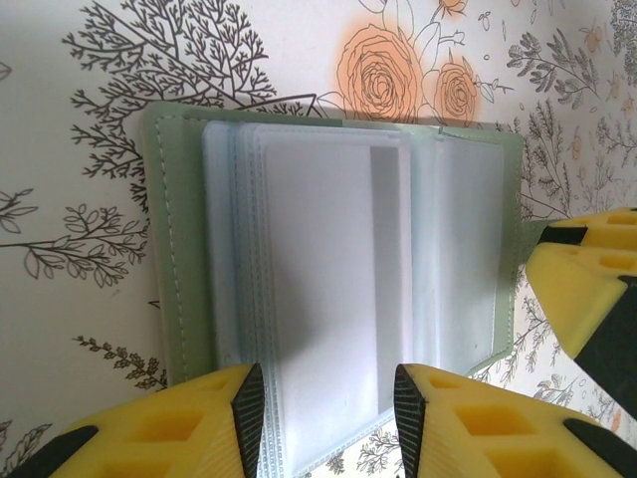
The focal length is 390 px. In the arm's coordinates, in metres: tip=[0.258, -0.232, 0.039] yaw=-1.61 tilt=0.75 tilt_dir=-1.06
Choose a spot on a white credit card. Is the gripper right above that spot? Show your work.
White credit card: pixel (318, 269)
Spot straight below the gripper: (302, 366)
Error right in the image ≈ 0.006 m
Error up in the image ≈ 0.025 m
Image right, in the arm's axes = (cos(yaw), sin(yaw)) = (cos(-1.61), sin(-1.61)) = (-0.039, -0.999)
Image up, in the arm's axes = (-sin(yaw), cos(yaw)) = (0.999, -0.039)
Move = error right · image right + error up · image up = 0.006 · (-0.039, -0.999) + 0.025 · (0.999, -0.039) = (0.025, -0.007) m
New position = tip + move = (0.258, -0.232) + (0.025, -0.007) = (0.283, -0.239) m
Length of the move = √(0.025² + (-0.007)²) = 0.026 m
Lined up (within 0.02 m)? 0.026 ≥ 0.02, so no
